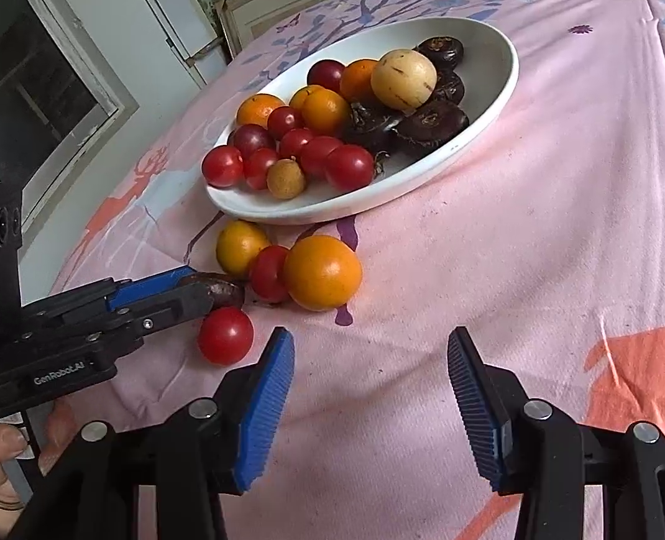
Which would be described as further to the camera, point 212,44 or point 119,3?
point 212,44

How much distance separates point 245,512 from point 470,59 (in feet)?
1.099

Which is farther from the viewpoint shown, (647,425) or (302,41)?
(302,41)

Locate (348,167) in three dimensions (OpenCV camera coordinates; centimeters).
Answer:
(0.9, -5.9, 21.7)

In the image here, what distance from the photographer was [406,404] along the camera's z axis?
15.0 centimetres

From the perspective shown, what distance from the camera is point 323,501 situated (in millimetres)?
138

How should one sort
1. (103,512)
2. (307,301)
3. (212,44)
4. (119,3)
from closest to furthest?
(103,512) < (307,301) < (119,3) < (212,44)

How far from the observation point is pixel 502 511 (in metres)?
0.106

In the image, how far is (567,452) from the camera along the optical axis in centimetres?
6.0

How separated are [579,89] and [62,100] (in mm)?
1558

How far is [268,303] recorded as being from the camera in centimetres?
22.4

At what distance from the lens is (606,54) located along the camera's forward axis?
0.704ft

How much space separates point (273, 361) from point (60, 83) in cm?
155.1

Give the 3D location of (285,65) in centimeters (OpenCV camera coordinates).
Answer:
(-7.2, -28.4, 48.1)

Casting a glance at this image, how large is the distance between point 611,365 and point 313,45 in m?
0.544

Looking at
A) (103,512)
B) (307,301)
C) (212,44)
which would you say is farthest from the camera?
(212,44)

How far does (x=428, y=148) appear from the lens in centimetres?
20.5

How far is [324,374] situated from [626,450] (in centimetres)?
13.8

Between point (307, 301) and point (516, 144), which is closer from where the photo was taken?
point (307, 301)

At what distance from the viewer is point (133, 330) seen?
0.555 feet

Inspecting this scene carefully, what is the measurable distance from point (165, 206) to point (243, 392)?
1.092 feet

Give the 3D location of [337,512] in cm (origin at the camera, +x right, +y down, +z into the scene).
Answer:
(-0.1, 9.8, 13.3)

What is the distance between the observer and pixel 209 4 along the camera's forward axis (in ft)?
4.378
